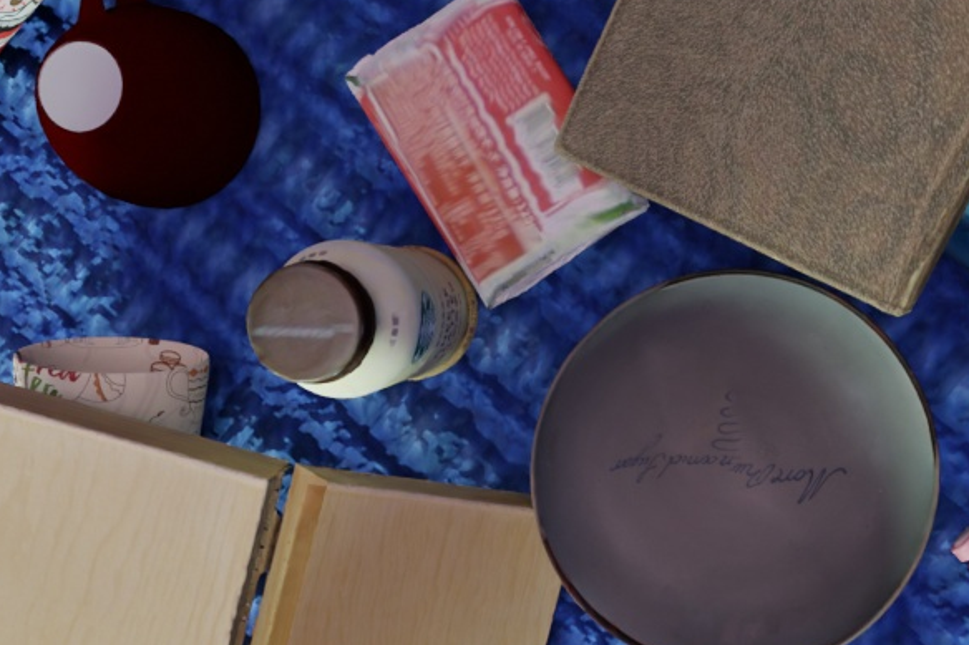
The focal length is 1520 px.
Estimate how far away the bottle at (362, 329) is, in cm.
56.6
